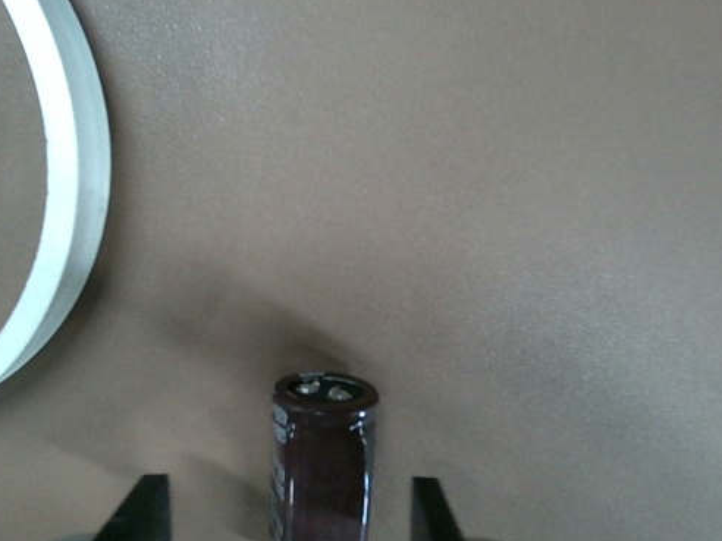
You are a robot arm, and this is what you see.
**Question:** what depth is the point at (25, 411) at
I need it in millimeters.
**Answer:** That's 162 millimeters.

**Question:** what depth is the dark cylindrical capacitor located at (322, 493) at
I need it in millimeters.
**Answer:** That's 144 millimeters.

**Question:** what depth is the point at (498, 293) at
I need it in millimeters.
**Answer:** That's 169 millimeters.

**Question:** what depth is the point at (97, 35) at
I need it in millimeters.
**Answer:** That's 148 millimeters.

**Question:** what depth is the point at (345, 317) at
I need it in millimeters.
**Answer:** That's 166 millimeters.

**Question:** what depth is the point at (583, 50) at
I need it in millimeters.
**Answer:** That's 160 millimeters.

